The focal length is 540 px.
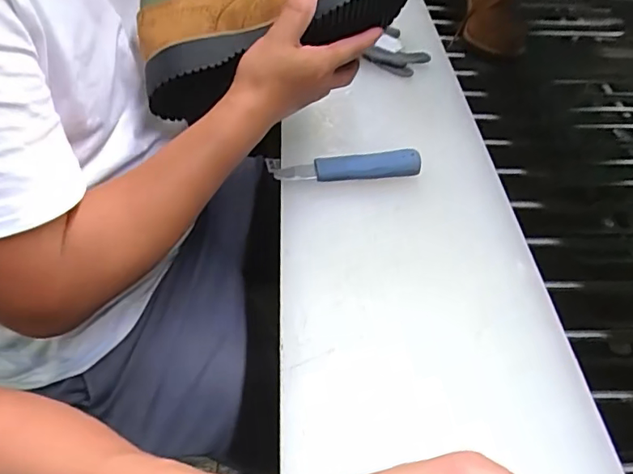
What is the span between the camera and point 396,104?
0.691 meters

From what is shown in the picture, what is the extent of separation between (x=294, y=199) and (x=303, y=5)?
0.611 ft

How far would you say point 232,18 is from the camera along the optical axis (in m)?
0.484

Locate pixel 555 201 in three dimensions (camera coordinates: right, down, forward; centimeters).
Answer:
(44.8, -6.7, 100.6)

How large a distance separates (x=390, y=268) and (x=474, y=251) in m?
0.084

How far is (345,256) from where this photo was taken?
51.8 centimetres

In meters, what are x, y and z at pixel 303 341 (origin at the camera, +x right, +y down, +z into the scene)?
(-0.011, 0.086, 0.441)

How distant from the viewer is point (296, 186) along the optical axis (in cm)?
56.6

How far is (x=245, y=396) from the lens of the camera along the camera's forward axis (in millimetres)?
619

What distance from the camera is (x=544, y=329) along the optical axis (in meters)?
0.464

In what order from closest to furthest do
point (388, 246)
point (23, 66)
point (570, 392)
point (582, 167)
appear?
point (23, 66)
point (570, 392)
point (388, 246)
point (582, 167)

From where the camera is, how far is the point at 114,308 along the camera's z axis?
22.51 inches

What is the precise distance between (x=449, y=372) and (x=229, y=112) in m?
0.287

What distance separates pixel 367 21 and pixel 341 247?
0.216 meters

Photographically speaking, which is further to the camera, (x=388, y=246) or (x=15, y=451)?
(x=388, y=246)

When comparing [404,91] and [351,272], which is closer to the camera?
[351,272]

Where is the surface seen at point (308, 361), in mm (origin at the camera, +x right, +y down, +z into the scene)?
(-6, 98, 423)

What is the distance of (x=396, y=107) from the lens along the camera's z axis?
685 millimetres

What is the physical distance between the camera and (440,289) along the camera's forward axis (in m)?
0.497

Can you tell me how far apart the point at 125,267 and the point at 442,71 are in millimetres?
525

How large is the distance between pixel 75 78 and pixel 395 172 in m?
0.327

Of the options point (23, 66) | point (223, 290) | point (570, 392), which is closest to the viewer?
point (23, 66)

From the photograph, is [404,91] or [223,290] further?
[404,91]
